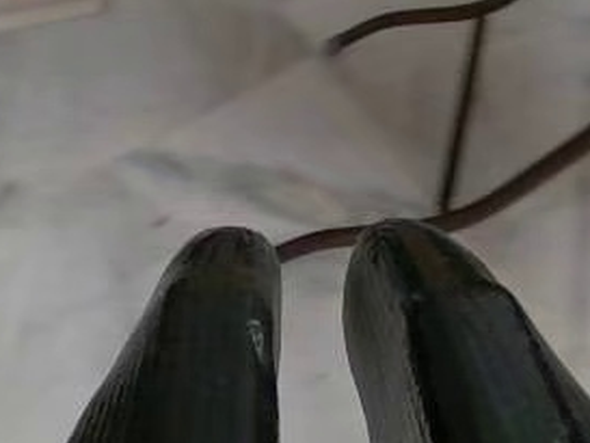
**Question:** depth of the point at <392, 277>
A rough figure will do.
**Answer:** 0.08 m

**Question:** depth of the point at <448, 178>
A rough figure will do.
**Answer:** 0.92 m

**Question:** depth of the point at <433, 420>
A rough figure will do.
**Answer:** 0.07 m

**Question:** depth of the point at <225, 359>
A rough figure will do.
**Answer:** 0.07 m

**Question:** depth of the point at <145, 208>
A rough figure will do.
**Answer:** 1.04 m

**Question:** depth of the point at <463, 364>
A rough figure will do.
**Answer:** 0.07 m

